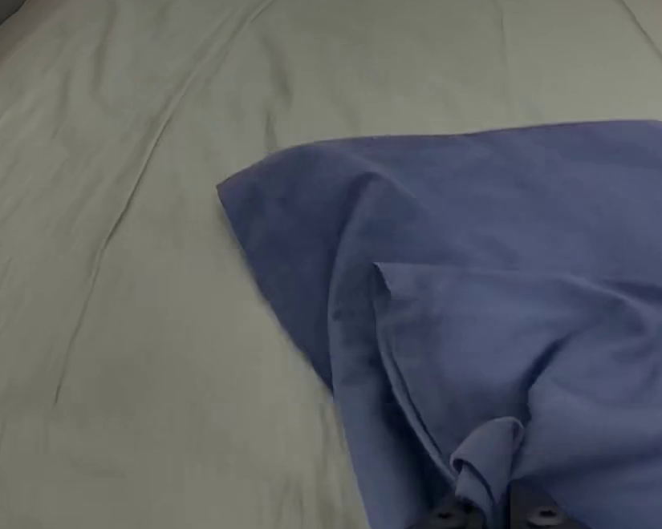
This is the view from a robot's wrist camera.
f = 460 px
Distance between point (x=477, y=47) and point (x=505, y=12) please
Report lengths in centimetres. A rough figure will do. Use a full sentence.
A straight line from point (x=477, y=47) to point (x=505, y=12) would be 13 cm long.
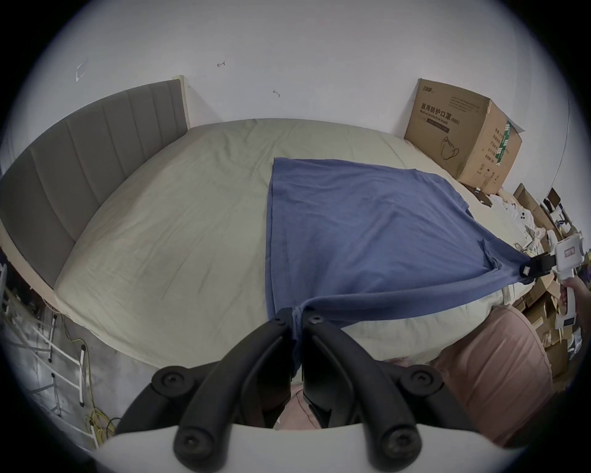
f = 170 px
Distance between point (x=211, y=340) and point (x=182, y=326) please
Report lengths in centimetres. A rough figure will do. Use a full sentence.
A straight line from point (x=211, y=340) to point (x=182, y=326) would be 5 cm long.
